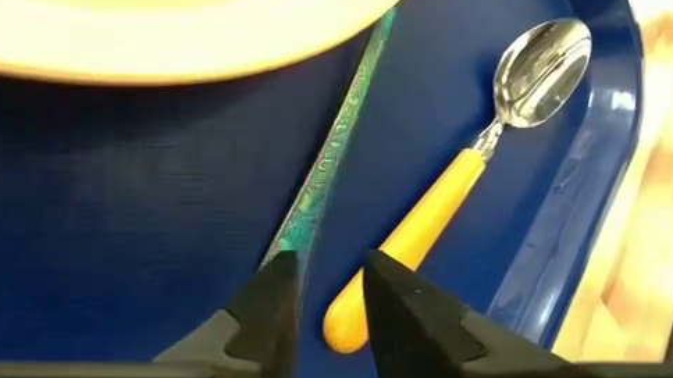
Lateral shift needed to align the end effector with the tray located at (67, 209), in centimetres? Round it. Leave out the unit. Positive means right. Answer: -7
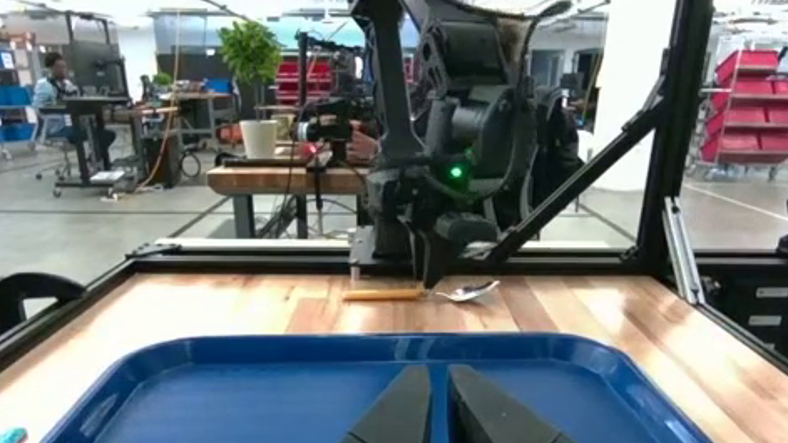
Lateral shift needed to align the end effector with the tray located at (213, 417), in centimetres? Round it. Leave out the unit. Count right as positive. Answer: -15
